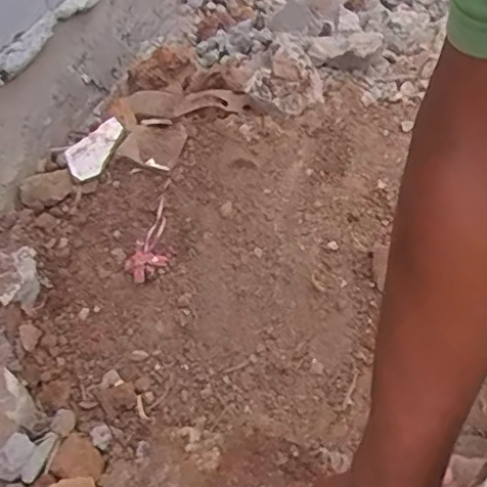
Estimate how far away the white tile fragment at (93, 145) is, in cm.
76.5
